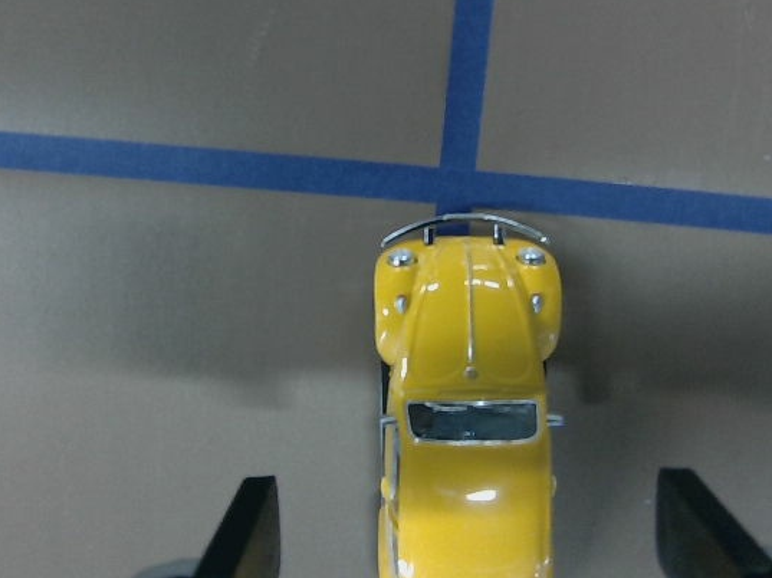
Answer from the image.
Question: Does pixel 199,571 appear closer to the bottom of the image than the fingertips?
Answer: Yes.

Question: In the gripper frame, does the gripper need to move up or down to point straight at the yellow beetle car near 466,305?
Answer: Up.

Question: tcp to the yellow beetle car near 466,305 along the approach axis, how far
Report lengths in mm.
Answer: Approximately 7 mm.

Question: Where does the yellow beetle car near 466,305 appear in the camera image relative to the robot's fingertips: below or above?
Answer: Above.

